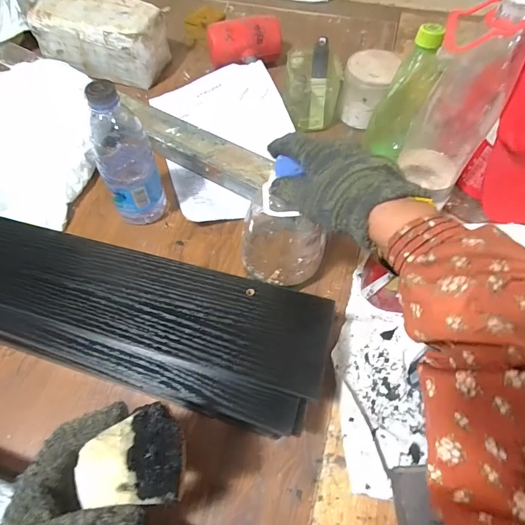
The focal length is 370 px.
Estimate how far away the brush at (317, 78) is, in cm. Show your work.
Edges: (321, 36), (315, 130)
Real span across the view ≈ 14.9 cm
Apparent span = sqrt((321 - 315)^2 + (130 - 36)^2) = 94 px
Depth = focal length * real span / apparent span = 370 * 14.9 / 94 = 58.6 cm
